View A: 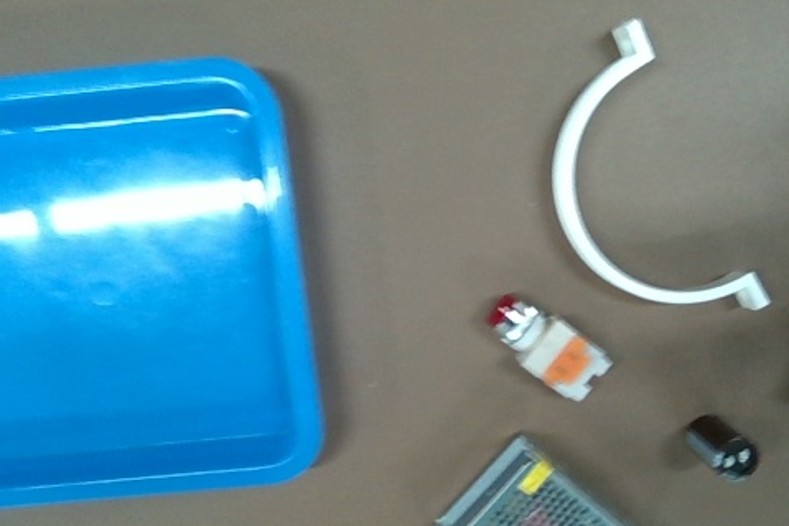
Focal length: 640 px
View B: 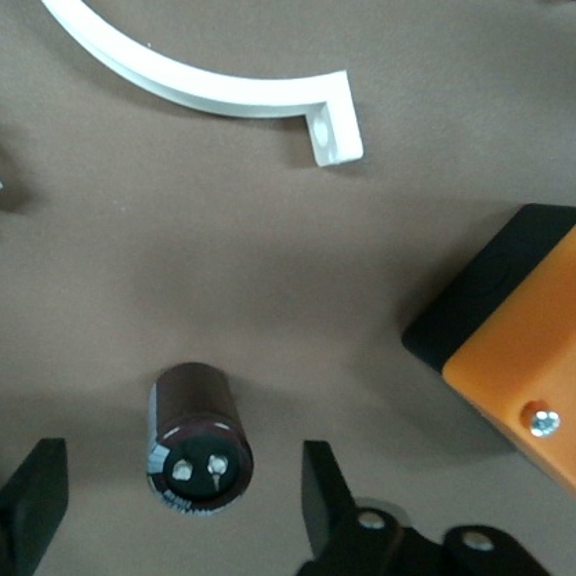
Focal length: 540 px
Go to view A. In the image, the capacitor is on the right.
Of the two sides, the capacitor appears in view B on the left.
